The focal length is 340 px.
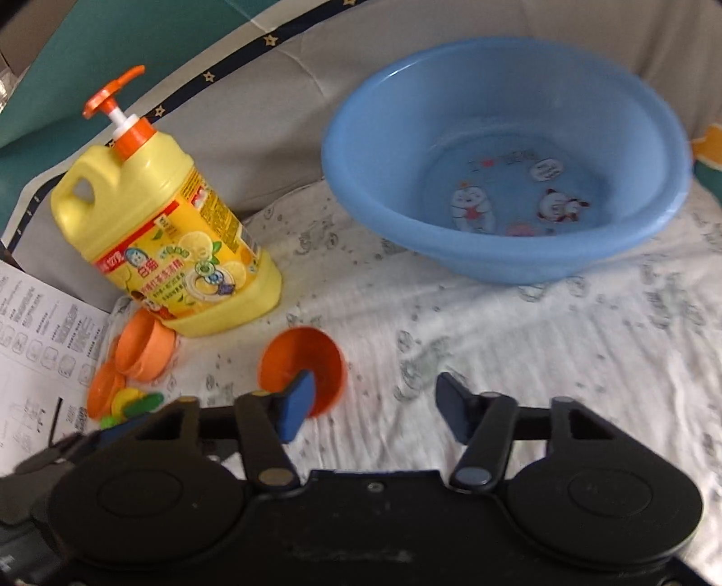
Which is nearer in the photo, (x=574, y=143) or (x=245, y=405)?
(x=245, y=405)

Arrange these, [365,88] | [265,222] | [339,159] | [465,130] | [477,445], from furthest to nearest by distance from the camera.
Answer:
[265,222] → [465,130] → [365,88] → [339,159] → [477,445]

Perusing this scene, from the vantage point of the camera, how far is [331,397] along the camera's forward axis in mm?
211

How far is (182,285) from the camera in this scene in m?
0.262

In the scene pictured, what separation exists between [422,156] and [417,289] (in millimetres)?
148

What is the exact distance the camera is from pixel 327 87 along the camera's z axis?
0.304 m

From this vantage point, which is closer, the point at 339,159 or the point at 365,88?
the point at 339,159

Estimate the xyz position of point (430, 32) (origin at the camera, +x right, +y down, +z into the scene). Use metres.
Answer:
(0.056, -0.261, 0.250)

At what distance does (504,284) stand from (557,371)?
0.075 meters

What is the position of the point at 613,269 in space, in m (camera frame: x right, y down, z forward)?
(0.179, -0.021, 0.203)

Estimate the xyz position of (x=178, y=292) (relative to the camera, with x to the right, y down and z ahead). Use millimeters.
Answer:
(-178, -4, 269)

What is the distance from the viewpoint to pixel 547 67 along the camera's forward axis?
0.749 feet

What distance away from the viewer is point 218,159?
0.343 m

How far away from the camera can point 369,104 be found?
26.3cm

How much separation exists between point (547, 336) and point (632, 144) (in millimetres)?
172

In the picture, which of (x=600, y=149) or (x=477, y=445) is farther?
(x=600, y=149)

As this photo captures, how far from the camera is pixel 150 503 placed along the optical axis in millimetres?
41

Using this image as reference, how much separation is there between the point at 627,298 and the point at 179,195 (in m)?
0.332

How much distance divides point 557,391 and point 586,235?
0.332ft

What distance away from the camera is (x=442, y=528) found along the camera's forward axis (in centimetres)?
4.4

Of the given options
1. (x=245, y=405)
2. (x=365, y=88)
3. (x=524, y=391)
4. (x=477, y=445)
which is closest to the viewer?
(x=477, y=445)

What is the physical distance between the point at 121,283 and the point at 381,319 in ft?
0.818

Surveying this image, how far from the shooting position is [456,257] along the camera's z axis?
156 mm
